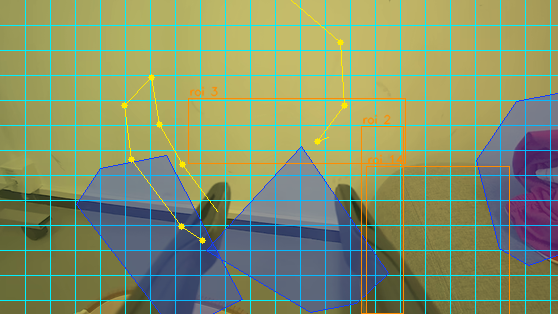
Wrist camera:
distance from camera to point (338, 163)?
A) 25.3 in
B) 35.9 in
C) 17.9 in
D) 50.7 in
A
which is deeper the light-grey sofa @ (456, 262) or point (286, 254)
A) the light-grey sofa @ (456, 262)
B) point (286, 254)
B
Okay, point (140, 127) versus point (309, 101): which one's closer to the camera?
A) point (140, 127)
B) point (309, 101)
B
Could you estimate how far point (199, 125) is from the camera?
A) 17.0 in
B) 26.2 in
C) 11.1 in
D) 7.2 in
B
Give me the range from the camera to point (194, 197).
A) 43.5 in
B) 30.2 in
B
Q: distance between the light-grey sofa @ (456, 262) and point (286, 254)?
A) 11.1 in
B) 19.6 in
B
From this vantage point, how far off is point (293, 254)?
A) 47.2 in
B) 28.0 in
B
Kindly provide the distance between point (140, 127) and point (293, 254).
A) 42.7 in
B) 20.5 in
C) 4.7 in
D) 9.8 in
B
